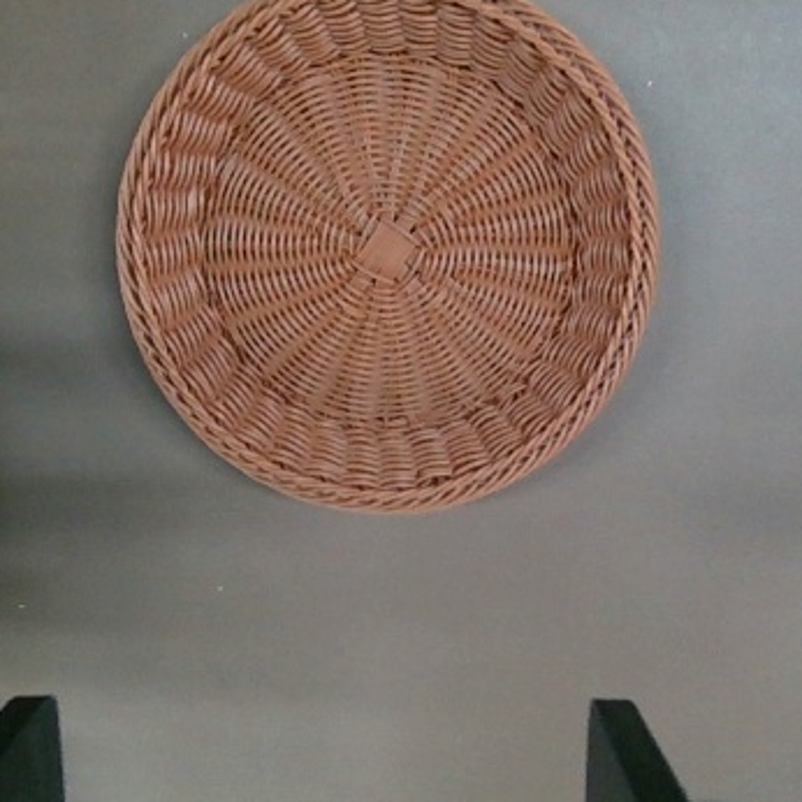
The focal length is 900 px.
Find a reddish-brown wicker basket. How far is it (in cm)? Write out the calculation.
Pixel: (388, 205)
Edge pixels: (119, 237), (657, 237)
Apparent size = 657 - 119 = 538 px
True size ≈ 29.0 cm
Distance from the camera = focal length × true size / apparent size = 900 × 29.0 / 538 = 48.5 cm
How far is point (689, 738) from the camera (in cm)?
62.3
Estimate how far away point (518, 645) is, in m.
0.606
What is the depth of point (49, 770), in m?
0.147
